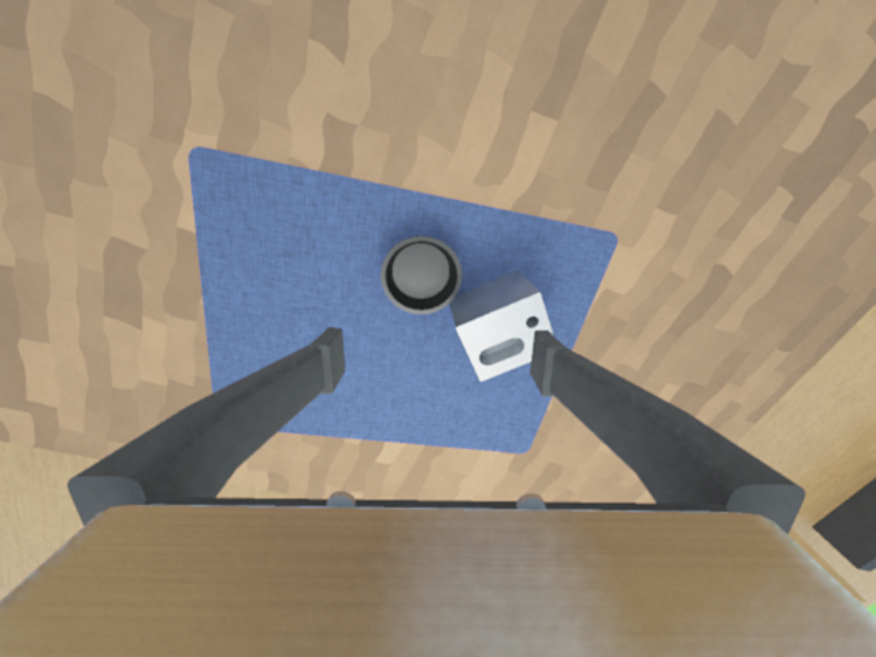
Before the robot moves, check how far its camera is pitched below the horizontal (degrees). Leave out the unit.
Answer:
63
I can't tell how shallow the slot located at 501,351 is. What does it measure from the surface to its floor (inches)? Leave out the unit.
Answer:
0.7
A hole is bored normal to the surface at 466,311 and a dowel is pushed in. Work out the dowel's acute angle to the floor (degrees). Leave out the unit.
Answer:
0
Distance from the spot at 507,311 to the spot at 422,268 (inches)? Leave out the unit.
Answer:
3.4
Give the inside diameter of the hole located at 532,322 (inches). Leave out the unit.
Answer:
0.5
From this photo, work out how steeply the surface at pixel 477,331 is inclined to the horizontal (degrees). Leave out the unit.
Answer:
0
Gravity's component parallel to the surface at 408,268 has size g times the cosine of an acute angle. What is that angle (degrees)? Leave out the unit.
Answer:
90
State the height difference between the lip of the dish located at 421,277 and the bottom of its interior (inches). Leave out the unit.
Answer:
0.6
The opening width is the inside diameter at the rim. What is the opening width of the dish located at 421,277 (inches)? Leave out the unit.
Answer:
2.5
